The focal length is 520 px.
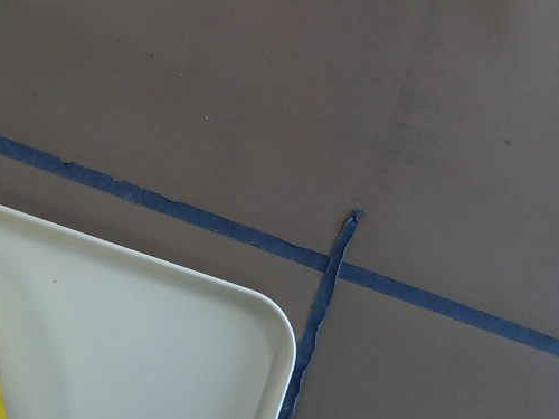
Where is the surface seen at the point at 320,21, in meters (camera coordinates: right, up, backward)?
(0.025, 0.116, -0.327)

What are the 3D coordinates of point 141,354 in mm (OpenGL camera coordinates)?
(-76, -80, -284)

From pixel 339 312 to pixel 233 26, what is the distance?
184 mm

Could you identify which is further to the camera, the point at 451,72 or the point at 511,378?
the point at 451,72

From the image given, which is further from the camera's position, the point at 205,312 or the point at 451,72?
the point at 451,72

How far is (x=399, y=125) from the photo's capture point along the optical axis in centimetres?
32.2

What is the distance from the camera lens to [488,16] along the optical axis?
0.34 metres

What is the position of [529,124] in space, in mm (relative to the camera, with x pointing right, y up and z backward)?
(157, 53, -330)

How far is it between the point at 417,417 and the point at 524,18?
260mm

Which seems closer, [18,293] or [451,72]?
[18,293]

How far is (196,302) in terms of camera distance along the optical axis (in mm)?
291

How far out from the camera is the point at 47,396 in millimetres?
278

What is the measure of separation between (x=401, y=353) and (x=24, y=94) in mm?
266

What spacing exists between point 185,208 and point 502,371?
0.691 feet

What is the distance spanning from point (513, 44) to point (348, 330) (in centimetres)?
21.1

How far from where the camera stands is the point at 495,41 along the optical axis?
13.24 inches

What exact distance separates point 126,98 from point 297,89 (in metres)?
0.10

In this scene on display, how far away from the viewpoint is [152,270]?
29.0cm

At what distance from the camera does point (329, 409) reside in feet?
0.96

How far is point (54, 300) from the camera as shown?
0.28 metres

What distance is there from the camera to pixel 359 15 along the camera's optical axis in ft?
1.08
